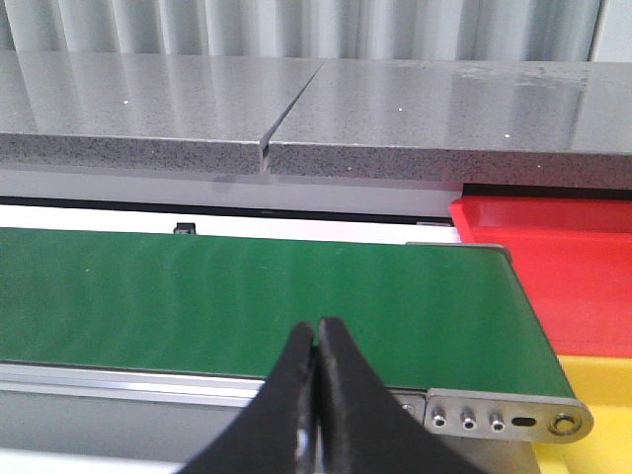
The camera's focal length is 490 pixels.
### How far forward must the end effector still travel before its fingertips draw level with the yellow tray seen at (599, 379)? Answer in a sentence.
Along the gripper's pointing direction, the yellow tray lies ahead of the fingertips by 0.171 m.

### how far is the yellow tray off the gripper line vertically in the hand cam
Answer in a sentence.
In gripper coordinates, the vertical delta from the gripper's pointing axis to the yellow tray is 0.138 m down.

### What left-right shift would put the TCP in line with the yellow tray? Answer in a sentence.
The side-to-side move that centers the gripper on the yellow tray is 0.185 m to the right.

